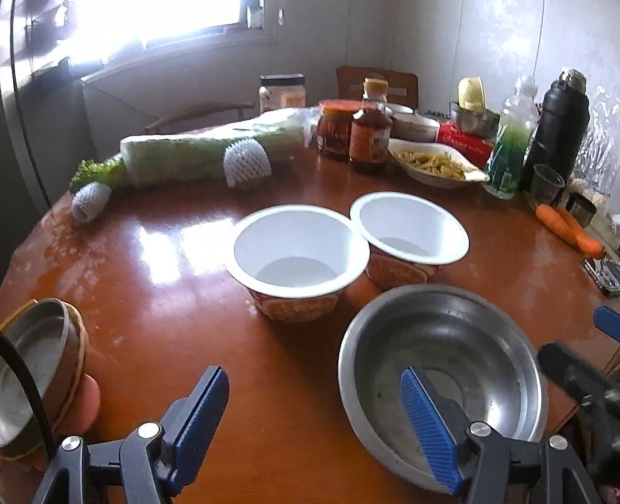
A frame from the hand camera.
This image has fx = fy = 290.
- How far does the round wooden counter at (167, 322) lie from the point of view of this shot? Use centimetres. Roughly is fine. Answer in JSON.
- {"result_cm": 22}
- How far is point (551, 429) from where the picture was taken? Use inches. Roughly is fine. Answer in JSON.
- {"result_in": 6}
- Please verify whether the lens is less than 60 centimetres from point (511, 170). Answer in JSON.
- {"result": true}
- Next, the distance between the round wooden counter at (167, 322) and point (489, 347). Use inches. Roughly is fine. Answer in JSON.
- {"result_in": 10}
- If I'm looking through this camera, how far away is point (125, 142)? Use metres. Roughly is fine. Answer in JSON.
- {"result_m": 0.36}
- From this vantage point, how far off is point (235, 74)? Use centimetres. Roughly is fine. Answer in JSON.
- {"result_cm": 115}
